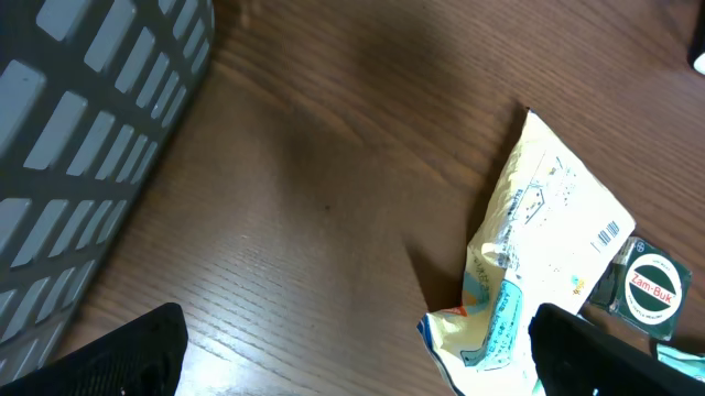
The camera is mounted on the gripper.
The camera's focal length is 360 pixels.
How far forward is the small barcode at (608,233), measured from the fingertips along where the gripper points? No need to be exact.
About 16 centimetres.

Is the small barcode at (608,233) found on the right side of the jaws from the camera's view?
yes

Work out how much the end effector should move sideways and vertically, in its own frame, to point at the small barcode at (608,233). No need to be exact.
Right 19 centimetres, down 7 centimetres.

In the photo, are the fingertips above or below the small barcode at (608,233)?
Below.

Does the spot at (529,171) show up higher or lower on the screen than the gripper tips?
Higher.

